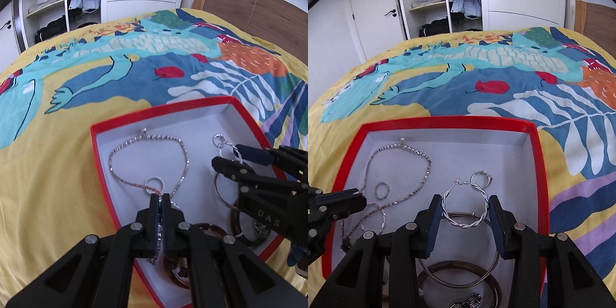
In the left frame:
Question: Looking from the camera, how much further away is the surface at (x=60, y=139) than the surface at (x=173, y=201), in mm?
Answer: around 22 mm

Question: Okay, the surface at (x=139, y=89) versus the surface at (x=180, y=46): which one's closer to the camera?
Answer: the surface at (x=139, y=89)

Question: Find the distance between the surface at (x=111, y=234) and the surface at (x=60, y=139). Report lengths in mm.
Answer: around 138 mm

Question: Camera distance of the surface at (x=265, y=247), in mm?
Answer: around 115 mm

